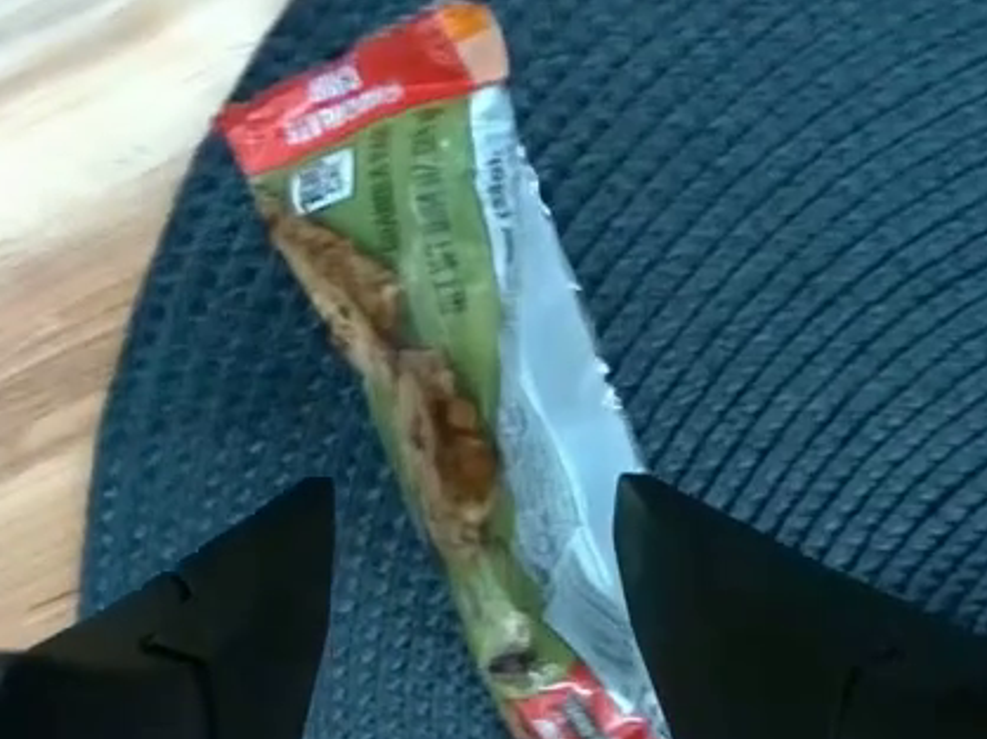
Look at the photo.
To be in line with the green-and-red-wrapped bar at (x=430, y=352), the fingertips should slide 8 millimeters to the left.
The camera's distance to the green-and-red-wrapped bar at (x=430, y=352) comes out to 107 millimeters.
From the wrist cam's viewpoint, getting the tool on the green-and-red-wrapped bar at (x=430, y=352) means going up.
